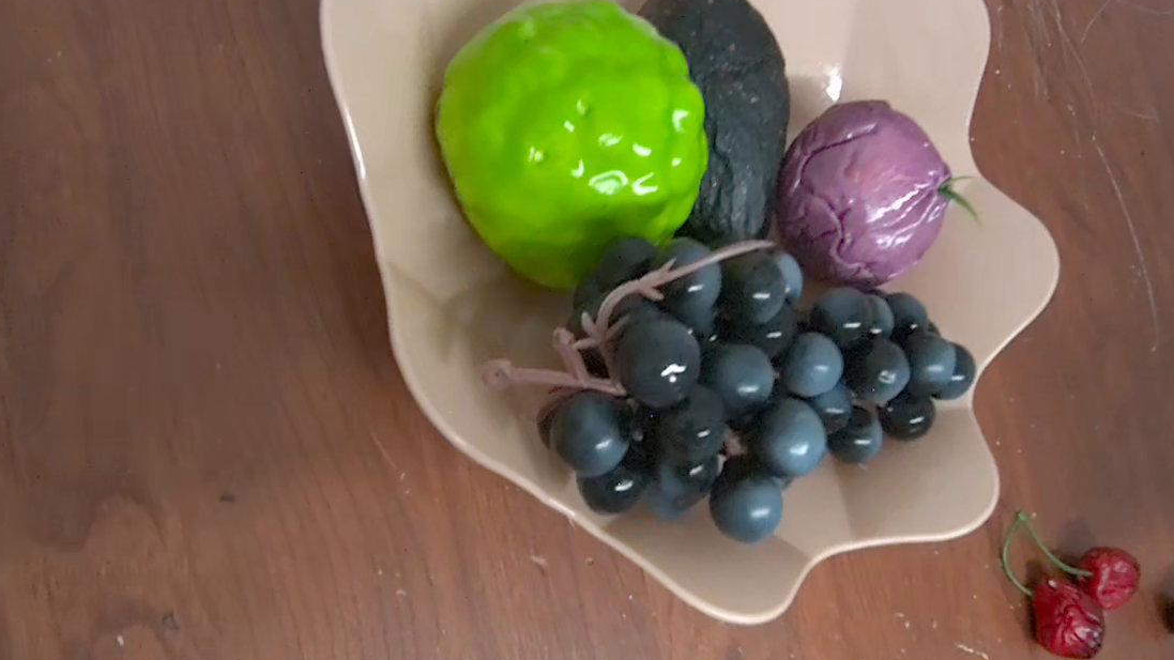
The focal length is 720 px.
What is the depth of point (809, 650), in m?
0.281
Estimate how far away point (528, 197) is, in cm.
20.4
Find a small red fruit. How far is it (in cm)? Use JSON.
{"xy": [1069, 617], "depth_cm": 31.5}
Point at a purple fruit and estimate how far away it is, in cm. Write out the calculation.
Position in the image: (862, 198)
Opposite edges: (803, 130), (918, 261)
Apparent size = √((918 − 803)² + (261 − 130)²) = 174 px
Real size ≈ 5.8 cm
Depth = focal length × real size ÷ apparent size = 720 × 5.8 ÷ 174 = 24.0 cm
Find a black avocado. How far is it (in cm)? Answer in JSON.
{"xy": [698, 11], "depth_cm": 23.8}
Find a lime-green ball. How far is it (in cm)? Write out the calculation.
Position in the image: (569, 100)
Opposite edges: (457, 194), (688, 74)
Apparent size = √((688 − 457)² + (194 − 74)²) = 260 px
Real size ≈ 7.3 cm
Depth = focal length × real size ÷ apparent size = 720 × 7.3 ÷ 260 = 20.2 cm
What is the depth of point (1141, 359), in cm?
39.5
